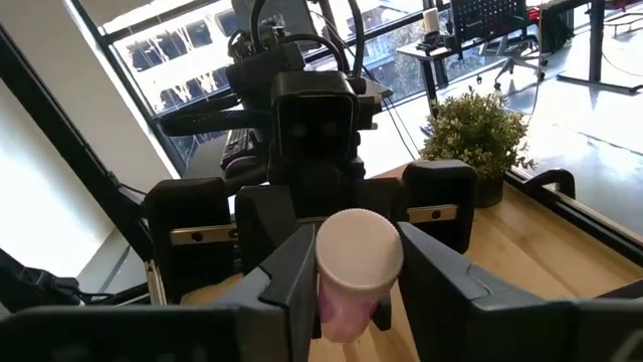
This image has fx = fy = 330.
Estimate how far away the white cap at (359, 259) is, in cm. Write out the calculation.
Physical size ≈ 2.4 cm
Edges: (359, 209), (359, 291)
Size in the image = 291 - 209 = 82 px
Distance = focal length · physical size / size in the image = 330 · 2.4 / 82 = 9.7 cm
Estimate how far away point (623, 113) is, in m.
2.235
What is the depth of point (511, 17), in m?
2.062
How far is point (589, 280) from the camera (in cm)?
42.8
